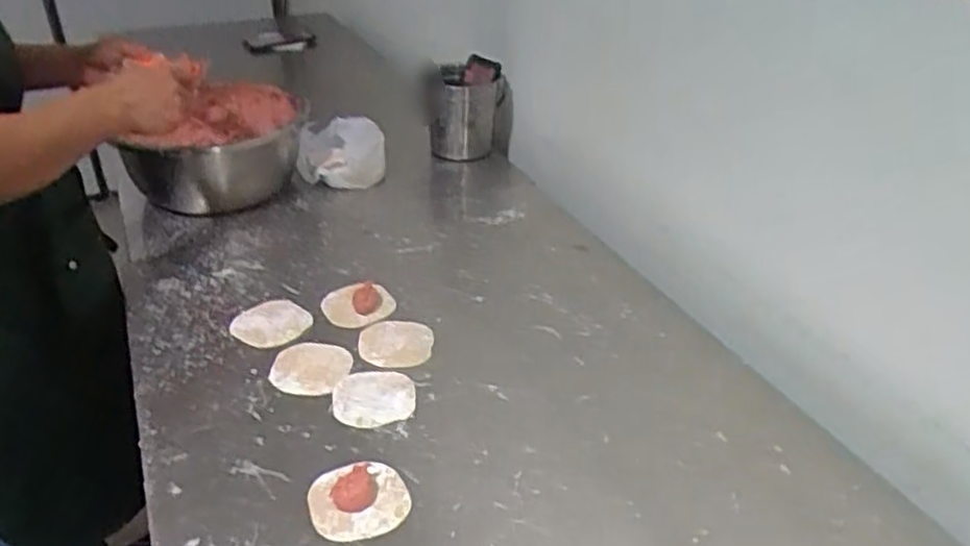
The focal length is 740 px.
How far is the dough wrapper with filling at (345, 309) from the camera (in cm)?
88.9
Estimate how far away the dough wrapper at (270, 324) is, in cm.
85.9
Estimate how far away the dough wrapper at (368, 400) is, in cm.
75.5
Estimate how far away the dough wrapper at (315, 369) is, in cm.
79.4
